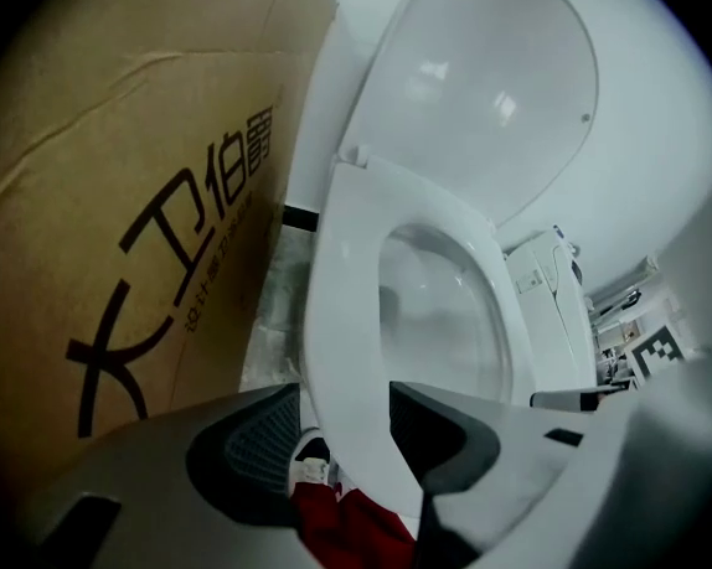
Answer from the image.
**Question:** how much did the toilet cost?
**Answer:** I can't tell the price of the toilet from a photo.

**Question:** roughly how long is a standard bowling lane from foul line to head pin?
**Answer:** It's about 18.3 meters, or 60 feet.

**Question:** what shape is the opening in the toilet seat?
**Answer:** It's a rounded oval.

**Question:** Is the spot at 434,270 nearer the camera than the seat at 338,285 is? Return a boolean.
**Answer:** false

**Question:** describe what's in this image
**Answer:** A gripper is held over a white toilet with its lid raised, next to a big brown cardboard box with black Chinese lettering, with someone's red clothing and a shoe visible at the bottom.

